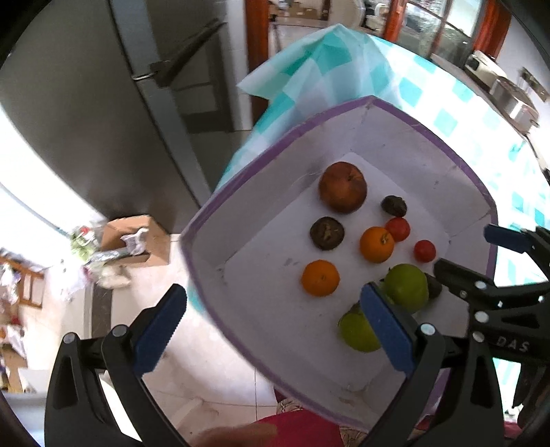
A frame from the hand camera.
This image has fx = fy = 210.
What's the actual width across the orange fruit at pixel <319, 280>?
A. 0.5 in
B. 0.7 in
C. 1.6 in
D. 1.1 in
C
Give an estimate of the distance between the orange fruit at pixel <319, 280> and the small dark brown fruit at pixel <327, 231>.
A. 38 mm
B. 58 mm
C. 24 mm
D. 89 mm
B
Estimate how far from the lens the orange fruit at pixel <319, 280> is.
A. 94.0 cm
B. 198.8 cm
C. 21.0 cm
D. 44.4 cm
C
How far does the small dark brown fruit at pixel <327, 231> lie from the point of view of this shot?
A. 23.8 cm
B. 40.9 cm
A
